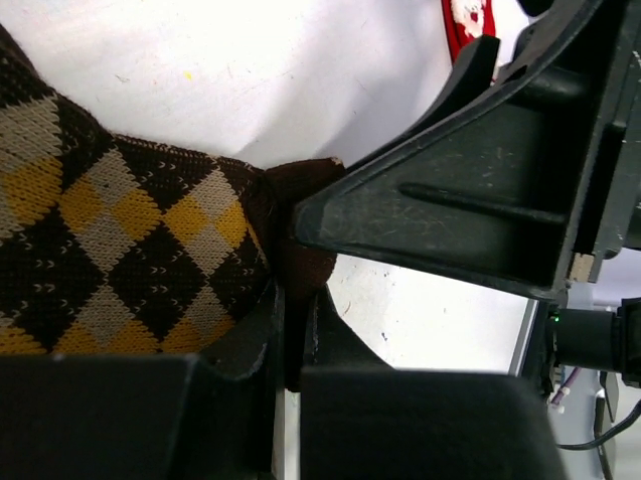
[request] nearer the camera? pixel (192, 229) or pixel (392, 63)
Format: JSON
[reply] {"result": "pixel (192, 229)"}
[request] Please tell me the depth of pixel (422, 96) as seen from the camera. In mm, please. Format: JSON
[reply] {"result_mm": 259}
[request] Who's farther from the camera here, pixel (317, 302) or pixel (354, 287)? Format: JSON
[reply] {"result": "pixel (354, 287)"}
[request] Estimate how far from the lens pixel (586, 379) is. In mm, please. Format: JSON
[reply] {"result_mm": 627}
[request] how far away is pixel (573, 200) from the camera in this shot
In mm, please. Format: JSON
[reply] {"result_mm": 112}
